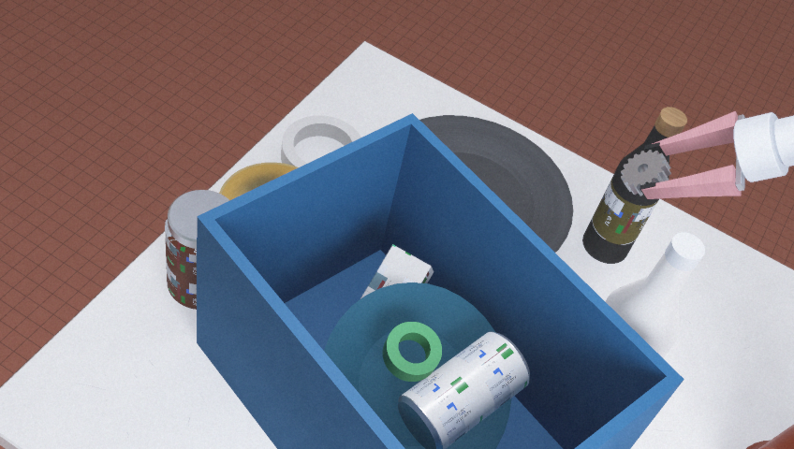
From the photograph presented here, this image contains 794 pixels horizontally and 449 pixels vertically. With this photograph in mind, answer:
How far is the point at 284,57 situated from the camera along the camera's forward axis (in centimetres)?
266.6

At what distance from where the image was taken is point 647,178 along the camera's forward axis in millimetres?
1024

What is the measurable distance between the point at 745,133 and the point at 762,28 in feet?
7.722

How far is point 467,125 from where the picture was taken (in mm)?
1321

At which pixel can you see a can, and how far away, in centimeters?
(463, 391), 93.6 centimeters

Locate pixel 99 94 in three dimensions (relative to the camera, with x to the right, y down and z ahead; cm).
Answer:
(-74.7, -32.8, 247.5)

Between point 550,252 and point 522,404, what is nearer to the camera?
point 550,252

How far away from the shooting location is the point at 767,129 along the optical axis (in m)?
0.941

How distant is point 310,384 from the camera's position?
0.856 metres

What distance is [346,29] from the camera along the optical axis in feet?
9.116

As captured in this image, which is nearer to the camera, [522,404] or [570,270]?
[570,270]

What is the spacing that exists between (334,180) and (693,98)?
2080 mm

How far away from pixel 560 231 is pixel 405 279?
0.968 ft

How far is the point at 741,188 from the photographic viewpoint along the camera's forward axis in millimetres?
959

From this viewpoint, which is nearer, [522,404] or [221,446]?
[221,446]

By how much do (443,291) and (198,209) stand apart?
268 mm

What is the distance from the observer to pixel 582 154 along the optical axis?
2.616 m

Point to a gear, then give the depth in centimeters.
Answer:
[645, 170], 104.7 centimeters

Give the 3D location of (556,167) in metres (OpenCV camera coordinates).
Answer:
(0.210, -0.075, 1.295)
